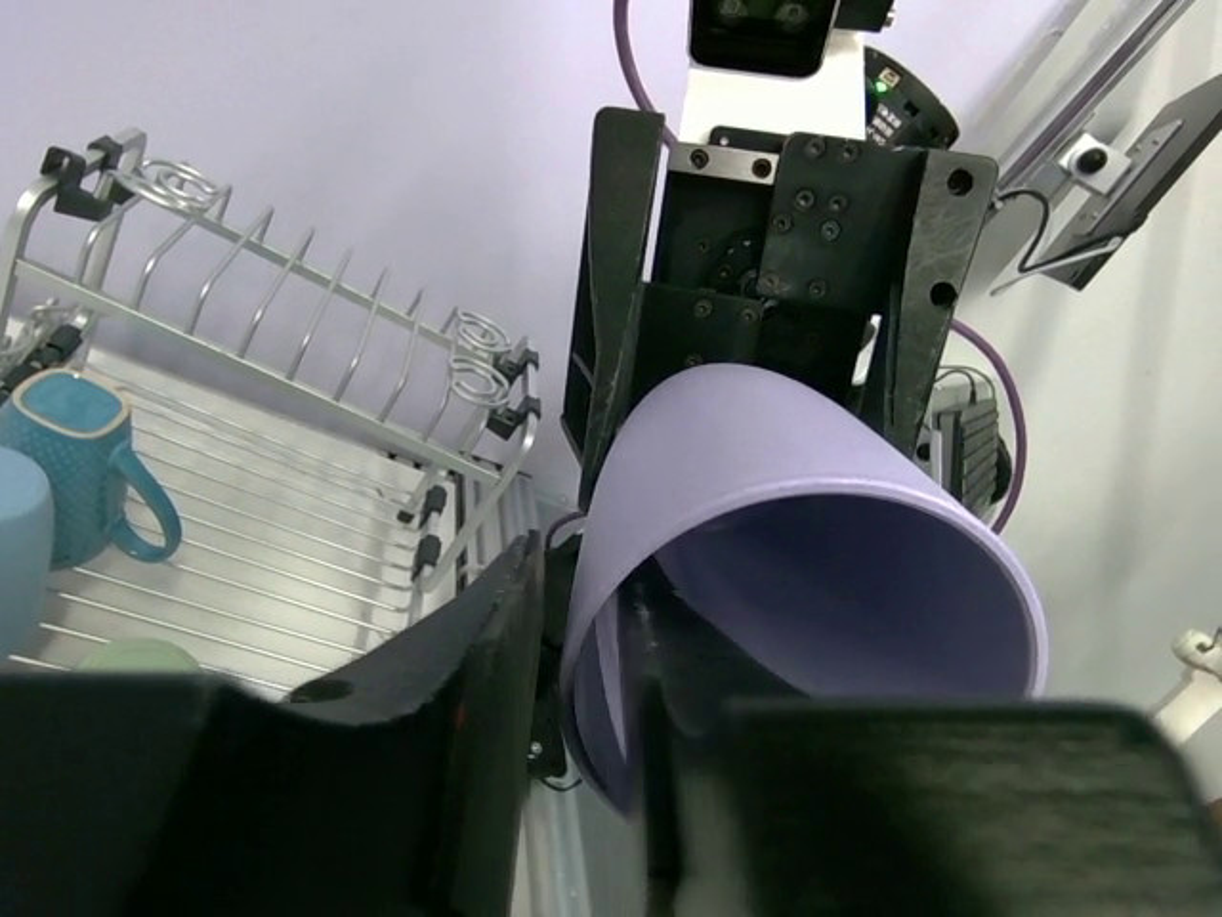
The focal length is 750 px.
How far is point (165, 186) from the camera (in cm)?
45.7
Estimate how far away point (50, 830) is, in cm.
3.3
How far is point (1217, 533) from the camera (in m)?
1.32
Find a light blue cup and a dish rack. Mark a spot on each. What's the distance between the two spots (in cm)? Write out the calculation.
Light blue cup: at (62, 419), depth ≈ 40.0 cm
Dish rack: at (329, 526), depth ≈ 66.0 cm
Difference in the image plane ≈ 9.3 cm
Depth difference = 66.0 − 40.0 = 26.0 cm
Distance = √(difference in the image plane² + depth difference²) = √(9.3² + 26.0²) = 27.6 cm
